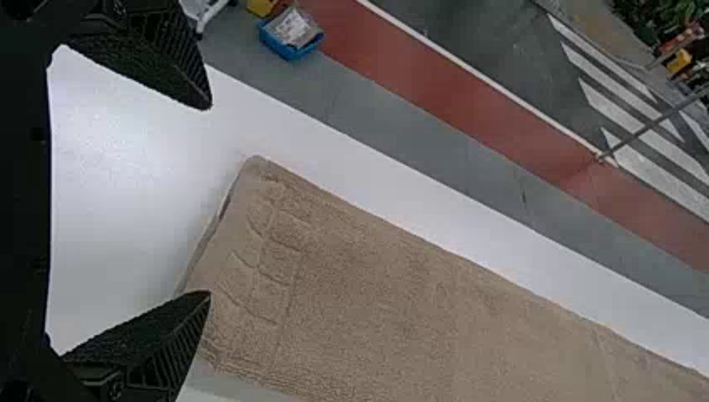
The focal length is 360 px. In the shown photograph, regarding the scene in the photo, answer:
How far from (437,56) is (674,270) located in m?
2.25

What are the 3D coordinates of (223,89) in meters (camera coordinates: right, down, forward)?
(-0.127, -0.106, 0.348)

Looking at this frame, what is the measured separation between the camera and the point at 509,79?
9.980ft

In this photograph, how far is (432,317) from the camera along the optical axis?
0.32m

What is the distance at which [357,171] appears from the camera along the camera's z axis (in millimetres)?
374

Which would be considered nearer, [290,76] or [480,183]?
[290,76]

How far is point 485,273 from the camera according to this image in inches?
15.04

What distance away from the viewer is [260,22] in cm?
184.1

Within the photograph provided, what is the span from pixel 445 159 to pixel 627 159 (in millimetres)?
2479

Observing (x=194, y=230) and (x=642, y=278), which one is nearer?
(x=194, y=230)

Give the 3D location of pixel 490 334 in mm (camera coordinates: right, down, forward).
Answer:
(128, 127, 339)

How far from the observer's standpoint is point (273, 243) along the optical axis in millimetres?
285

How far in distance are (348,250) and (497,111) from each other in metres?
2.58

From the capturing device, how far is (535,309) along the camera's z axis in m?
0.39

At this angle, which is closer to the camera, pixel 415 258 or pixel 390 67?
pixel 415 258

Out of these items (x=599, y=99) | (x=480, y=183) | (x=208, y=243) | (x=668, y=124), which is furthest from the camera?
(x=668, y=124)

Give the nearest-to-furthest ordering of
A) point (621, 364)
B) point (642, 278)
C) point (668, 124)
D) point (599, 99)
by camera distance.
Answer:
point (621, 364) < point (642, 278) < point (599, 99) < point (668, 124)

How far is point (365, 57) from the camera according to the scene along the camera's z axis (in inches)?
84.24

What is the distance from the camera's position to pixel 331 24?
7.145 ft

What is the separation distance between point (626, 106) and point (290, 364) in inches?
215.61

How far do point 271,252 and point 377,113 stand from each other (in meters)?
1.68

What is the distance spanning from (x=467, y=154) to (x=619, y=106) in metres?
3.39

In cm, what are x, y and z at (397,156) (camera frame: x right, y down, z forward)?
(20.5, -20.7, 175.5)
